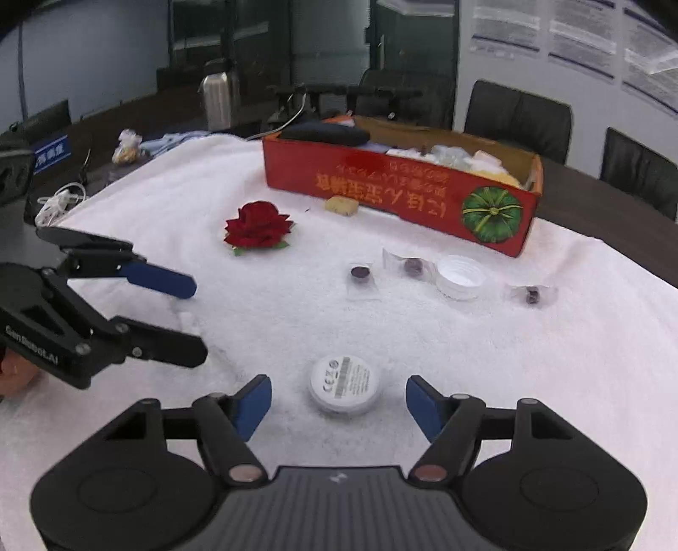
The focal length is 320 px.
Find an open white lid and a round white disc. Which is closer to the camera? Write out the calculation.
Open white lid: pixel (461, 277), depth ≈ 22.9 cm
Round white disc: pixel (344, 390), depth ≈ 16.5 cm
Depths: 16.5 < 22.9
Answer: round white disc
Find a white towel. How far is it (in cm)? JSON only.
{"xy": [551, 360], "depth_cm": 18.3}
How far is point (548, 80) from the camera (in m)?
1.643
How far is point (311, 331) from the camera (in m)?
0.207
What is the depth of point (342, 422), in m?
0.159
